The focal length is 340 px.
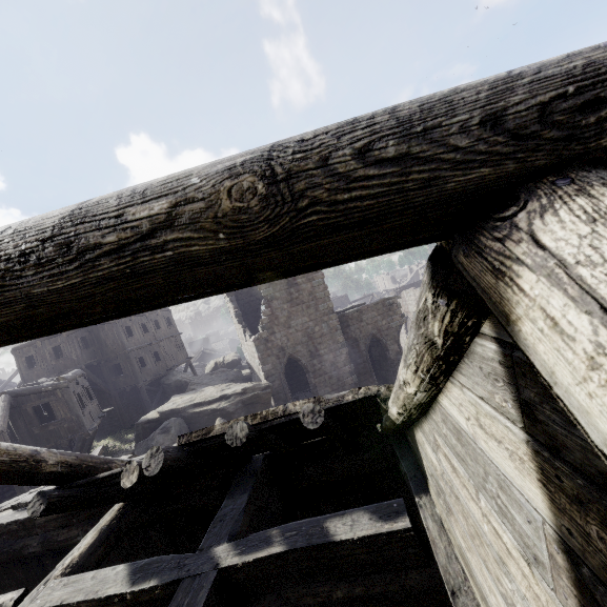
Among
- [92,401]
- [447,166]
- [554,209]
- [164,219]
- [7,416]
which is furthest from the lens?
[92,401]

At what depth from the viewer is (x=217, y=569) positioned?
3.25m

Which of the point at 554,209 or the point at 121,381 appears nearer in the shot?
the point at 554,209

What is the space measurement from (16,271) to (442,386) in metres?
2.10

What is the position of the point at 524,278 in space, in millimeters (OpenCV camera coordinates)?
(499, -56, 773)

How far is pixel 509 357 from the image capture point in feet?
3.65

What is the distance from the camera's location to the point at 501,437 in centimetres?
132

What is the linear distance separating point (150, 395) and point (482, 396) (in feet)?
110

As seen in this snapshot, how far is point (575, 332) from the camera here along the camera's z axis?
2.06 ft

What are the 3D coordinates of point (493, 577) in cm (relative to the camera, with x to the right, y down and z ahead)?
(105, 151, 182)

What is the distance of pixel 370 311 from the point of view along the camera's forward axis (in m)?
25.3

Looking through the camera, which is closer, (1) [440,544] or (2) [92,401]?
(1) [440,544]

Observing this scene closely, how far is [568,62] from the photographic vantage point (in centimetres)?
90

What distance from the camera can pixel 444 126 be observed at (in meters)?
0.91

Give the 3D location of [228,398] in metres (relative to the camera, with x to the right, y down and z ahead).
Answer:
(-4.37, 5.54, 19.33)

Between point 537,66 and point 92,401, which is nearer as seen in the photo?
point 537,66

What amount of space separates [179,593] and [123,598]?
0.78 m

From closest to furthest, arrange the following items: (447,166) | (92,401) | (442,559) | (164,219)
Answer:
1. (447,166)
2. (164,219)
3. (442,559)
4. (92,401)

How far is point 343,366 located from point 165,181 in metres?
22.6

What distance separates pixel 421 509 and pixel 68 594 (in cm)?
395

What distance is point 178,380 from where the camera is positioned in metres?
27.4

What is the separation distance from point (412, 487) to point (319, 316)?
1923cm

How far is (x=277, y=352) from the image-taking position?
2158 centimetres
